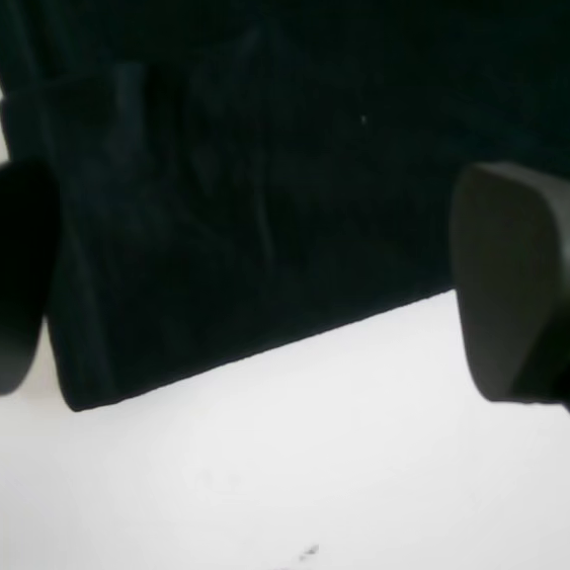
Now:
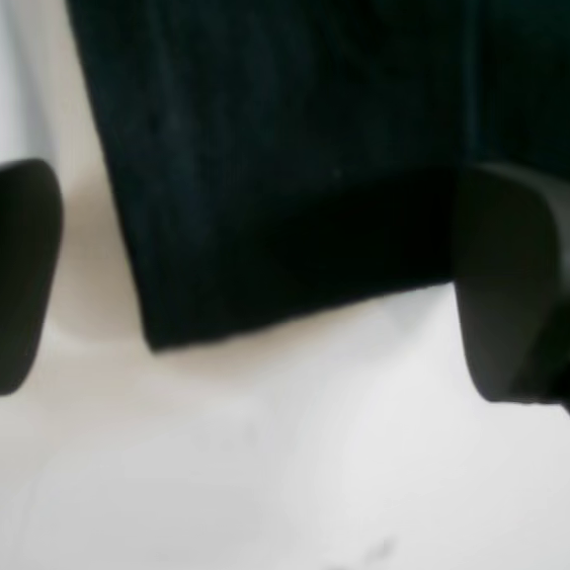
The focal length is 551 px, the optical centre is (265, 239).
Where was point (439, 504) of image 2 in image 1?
[349, 516]
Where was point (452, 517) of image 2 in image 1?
[359, 525]
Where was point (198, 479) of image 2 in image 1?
[183, 513]
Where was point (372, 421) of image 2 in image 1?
[293, 460]
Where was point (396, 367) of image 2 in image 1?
[304, 420]
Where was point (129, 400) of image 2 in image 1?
[131, 462]
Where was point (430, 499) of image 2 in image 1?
[342, 513]
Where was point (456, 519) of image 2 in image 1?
[362, 526]
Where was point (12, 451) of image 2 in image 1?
[60, 505]
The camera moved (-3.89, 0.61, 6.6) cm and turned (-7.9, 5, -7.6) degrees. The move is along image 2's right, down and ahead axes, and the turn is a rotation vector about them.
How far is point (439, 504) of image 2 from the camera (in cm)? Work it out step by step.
Match in image 1: (349, 516)
Lens distortion: small
Without the rotation = (349, 516) rotated by (7.9, -5, 7.6) degrees = (267, 430)
Shift in x = 267 - 439 = -172 px
Pixels from centre = 267 - 265 = 2 px
Depth = (focal length × move right - pixels from centre × move ahead) / shift = (551 × (-3.89) - 2 × 6.6) / (-172) = (-2143.39 - 13.2) / (-172) = -2156.59 / (-172) = 12.5 cm
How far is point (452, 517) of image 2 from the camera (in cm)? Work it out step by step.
Match in image 1: (359, 525)
Lens distortion: small
Without the rotation = (359, 525) rotated by (7.9, -5, 7.6) degrees = (275, 439)
Shift in x = 275 - 452 = -177 px
Pixels from centre = 275 - 265 = 10 px
Depth = (focal length × move right - pixels from centre × move ahead) / shift = (551 × (-3.89) - 10 × 6.6) / (-177) = (-2143.39 - 66) / (-177) = -2209.39 / (-177) = 12.5 cm
